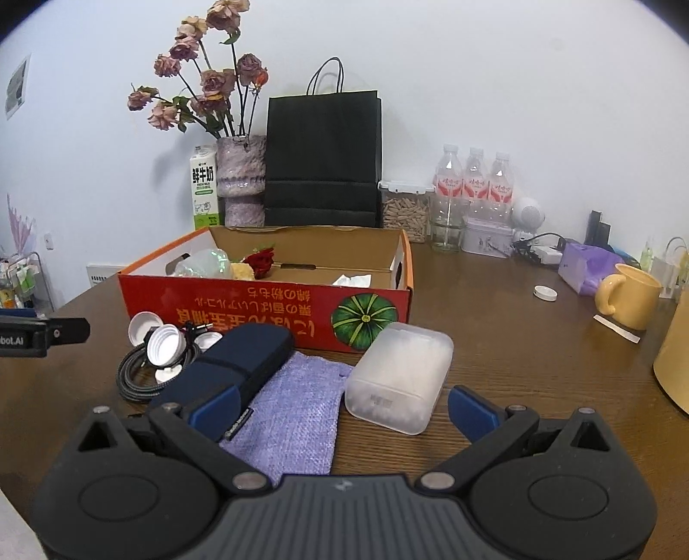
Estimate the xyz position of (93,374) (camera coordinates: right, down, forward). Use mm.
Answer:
(-263, 67, 253)

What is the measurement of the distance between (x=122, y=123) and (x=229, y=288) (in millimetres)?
1020

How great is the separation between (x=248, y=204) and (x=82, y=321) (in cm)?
59.2

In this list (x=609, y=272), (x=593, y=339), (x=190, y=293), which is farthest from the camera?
(x=609, y=272)

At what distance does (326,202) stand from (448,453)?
57.8 cm

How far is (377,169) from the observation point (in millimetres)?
623

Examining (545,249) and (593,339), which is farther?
(545,249)

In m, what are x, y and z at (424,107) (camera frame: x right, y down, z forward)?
(0.182, -0.470, 0.616)

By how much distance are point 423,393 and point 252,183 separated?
2.110 ft

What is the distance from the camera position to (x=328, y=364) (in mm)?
267

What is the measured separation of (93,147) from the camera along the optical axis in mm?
811

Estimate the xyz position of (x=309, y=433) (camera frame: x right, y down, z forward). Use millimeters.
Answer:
(-21, 71, 177)

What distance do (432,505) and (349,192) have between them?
0.654 metres

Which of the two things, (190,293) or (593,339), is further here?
(593,339)

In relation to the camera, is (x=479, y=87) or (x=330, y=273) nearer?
(x=330, y=273)

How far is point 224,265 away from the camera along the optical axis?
31.3 centimetres

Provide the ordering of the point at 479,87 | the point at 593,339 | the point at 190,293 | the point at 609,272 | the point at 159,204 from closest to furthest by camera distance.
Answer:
the point at 190,293 → the point at 593,339 → the point at 609,272 → the point at 479,87 → the point at 159,204

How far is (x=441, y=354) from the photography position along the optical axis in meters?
0.238

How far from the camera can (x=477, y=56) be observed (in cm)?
52.3

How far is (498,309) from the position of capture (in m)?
0.394

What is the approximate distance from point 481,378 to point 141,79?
1205mm

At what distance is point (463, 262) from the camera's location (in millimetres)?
561

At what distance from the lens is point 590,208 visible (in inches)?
24.17
